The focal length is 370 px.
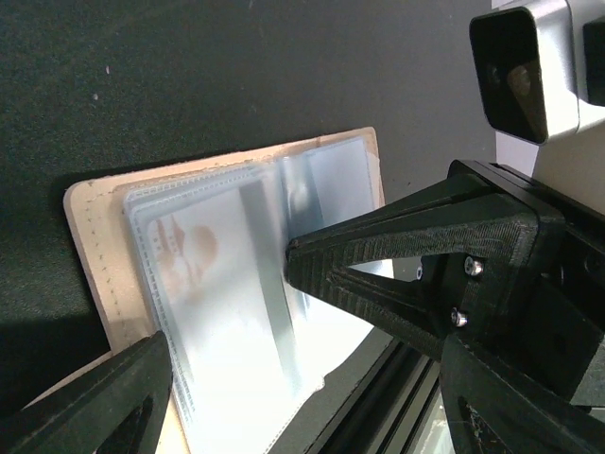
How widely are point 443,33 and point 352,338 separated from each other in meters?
0.293

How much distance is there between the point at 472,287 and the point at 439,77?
10.22 inches

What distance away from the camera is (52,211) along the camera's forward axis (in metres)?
0.081

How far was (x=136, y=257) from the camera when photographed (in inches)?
3.73

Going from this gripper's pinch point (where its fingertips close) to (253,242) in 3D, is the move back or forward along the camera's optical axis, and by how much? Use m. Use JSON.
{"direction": "forward", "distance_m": 0.030}

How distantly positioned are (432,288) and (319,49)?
0.117 metres

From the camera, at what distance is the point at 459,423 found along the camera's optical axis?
3.30 inches

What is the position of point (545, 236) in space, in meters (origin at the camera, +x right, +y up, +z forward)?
(0.072, -0.002, 0.109)

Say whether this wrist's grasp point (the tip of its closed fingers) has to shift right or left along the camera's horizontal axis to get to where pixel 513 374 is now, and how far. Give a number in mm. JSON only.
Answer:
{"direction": "right", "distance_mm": 40}

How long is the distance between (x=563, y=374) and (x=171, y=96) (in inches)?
5.58

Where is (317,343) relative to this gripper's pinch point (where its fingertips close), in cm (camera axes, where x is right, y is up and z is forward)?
(0.5, -1.7, 6.8)

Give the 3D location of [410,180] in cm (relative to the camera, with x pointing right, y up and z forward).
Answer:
(7.7, 3.6, 26.7)

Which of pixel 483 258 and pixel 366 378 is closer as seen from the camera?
pixel 483 258

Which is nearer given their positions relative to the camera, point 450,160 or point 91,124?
point 91,124

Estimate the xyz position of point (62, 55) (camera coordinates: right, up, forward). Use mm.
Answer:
(-54, 39, 82)

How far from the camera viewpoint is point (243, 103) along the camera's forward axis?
129mm

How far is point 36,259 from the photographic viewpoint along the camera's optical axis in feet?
0.258

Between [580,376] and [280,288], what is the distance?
0.316 feet

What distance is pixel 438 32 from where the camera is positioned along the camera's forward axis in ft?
1.053

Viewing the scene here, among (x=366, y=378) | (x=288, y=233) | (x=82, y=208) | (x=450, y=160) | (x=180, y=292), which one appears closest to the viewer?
(x=82, y=208)

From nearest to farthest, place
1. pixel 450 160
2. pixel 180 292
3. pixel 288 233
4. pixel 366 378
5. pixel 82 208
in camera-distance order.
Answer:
pixel 82 208 → pixel 180 292 → pixel 288 233 → pixel 366 378 → pixel 450 160

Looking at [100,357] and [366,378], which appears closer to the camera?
[100,357]

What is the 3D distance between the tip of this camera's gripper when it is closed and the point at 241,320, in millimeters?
34

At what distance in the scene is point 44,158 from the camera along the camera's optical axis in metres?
0.080

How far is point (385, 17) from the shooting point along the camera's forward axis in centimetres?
22.8

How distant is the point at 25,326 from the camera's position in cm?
7.8
